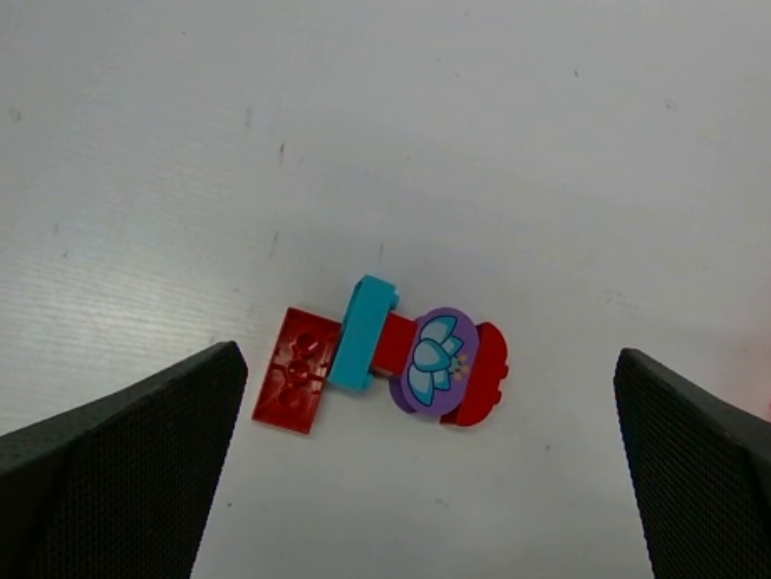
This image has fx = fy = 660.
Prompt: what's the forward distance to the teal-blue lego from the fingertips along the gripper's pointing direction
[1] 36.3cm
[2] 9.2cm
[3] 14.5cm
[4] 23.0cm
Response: [3] 14.5cm

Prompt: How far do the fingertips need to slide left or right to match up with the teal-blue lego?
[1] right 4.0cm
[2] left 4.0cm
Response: [2] left 4.0cm

